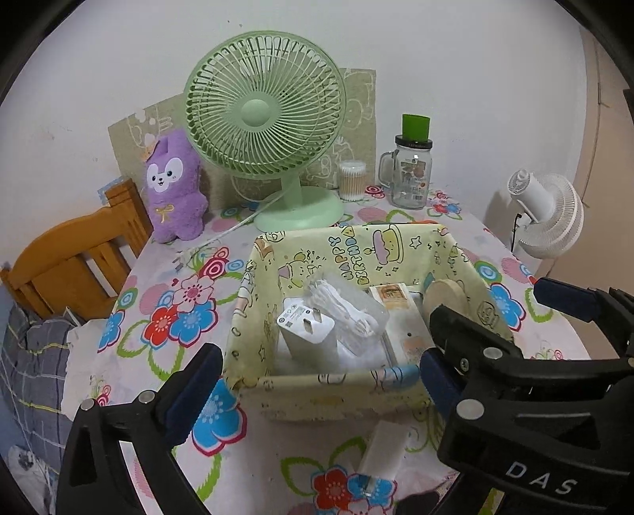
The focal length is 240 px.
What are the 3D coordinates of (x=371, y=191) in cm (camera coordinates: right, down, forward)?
(11.6, -19.3, 51.9)

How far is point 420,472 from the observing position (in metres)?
0.145

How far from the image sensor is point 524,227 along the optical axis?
53.3 centimetres

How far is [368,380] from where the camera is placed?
12.2cm

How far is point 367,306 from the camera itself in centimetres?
21.9

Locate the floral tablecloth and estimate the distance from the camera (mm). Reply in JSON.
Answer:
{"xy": [170, 317], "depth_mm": 290}

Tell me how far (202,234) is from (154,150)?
0.212m

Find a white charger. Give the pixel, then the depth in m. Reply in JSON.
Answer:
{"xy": [307, 331], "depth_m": 0.192}

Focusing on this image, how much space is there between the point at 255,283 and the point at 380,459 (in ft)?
0.559

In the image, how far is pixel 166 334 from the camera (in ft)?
0.884

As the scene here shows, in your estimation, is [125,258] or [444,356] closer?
[444,356]

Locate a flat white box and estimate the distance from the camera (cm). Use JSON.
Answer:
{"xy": [396, 317], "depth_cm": 23.5}

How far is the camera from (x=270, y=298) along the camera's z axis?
233mm

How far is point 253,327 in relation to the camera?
0.177 m

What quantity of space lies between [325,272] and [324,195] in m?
0.256

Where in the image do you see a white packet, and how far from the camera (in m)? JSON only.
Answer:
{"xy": [382, 452], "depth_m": 0.138}

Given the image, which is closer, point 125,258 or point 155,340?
point 155,340

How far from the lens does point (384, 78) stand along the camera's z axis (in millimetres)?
381

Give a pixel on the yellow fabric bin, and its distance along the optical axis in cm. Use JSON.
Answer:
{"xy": [329, 400], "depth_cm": 13.2}

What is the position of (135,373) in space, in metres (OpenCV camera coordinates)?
(-0.232, 0.122, 0.224)

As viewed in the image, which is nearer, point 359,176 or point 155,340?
point 155,340

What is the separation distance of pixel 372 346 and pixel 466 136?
2.038 feet
